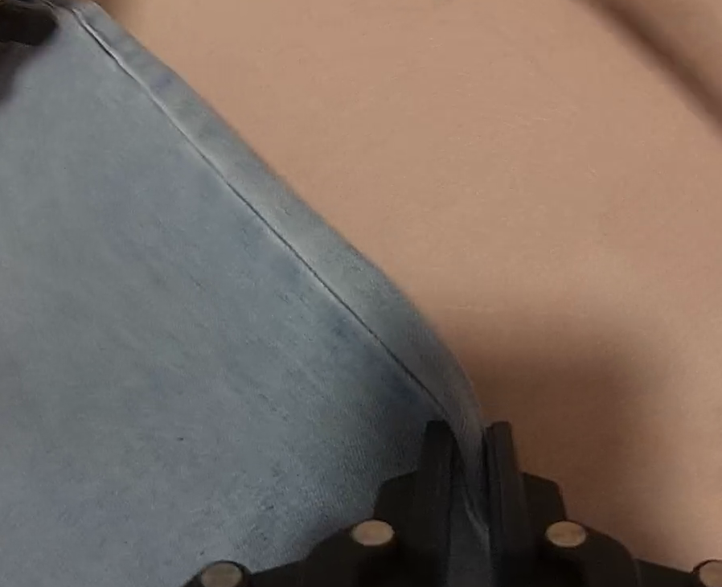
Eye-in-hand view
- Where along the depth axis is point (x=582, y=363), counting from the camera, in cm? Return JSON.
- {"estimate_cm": 11.2}
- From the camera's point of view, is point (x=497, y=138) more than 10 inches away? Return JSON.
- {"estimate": false}
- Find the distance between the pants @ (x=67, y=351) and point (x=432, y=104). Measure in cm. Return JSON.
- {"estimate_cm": 13.1}
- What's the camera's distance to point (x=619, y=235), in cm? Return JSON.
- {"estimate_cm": 12.3}
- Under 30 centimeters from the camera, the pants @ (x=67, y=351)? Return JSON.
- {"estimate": true}
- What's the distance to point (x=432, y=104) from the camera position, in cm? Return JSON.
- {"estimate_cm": 14.3}
